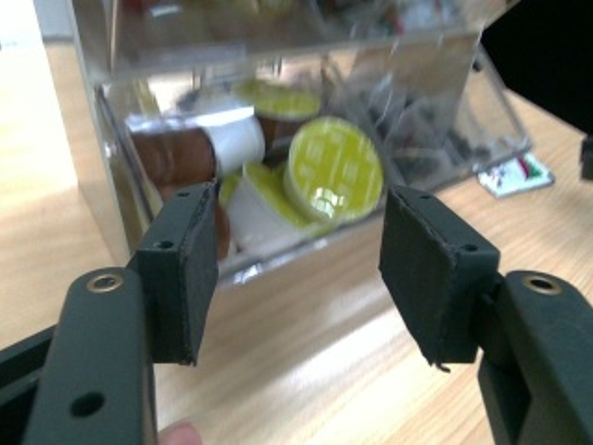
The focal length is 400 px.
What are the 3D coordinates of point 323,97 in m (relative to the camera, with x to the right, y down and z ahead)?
(0.015, -0.074, 0.238)

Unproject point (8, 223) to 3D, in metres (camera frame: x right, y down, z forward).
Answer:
(-0.186, 0.001, 0.248)

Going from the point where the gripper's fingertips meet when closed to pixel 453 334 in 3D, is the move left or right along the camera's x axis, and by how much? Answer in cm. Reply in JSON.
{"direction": "right", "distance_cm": 3.3}

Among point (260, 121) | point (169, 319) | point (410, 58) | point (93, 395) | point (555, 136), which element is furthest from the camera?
point (555, 136)

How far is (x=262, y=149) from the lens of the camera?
0.222 m

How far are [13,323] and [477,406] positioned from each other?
0.849ft

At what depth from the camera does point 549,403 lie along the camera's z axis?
55 mm

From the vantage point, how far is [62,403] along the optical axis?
0.158 feet

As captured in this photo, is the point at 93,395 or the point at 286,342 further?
the point at 286,342

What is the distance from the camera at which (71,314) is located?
6.3cm

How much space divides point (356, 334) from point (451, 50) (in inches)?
8.04

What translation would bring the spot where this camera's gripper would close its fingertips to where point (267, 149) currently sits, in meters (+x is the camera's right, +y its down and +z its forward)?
(-0.015, -0.036, 0.116)

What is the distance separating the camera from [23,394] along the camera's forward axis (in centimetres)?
6.1

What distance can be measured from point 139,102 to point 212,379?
0.470 feet

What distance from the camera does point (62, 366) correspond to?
0.053 metres

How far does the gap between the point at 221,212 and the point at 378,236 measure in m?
0.157

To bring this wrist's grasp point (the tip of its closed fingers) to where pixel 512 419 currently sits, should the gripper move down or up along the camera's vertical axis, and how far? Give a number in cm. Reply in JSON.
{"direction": "down", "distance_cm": 3.6}

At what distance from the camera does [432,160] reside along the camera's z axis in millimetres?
258

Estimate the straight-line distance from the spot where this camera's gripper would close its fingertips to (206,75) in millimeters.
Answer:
111

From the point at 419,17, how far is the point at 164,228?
0.215m

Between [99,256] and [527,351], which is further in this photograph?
[99,256]

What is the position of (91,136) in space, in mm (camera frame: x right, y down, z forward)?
(-92, -39, 175)

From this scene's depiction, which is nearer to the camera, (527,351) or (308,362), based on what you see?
(527,351)

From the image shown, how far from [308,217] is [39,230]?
0.592 ft

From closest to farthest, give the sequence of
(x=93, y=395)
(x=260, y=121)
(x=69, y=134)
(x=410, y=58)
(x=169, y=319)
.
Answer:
(x=93, y=395) < (x=169, y=319) < (x=260, y=121) < (x=69, y=134) < (x=410, y=58)

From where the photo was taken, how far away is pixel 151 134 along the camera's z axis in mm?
187

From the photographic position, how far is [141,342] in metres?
0.059
